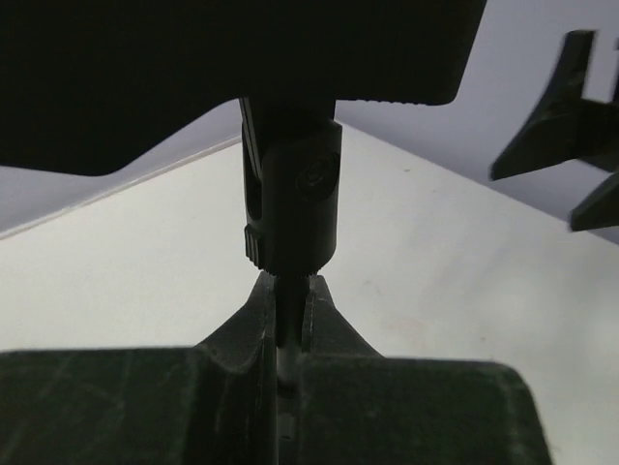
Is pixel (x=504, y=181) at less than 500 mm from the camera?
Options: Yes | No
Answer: No
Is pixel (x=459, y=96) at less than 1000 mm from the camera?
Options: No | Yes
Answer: Yes
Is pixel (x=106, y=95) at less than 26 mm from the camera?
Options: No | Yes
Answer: No
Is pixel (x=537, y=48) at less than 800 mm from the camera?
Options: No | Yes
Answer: Yes
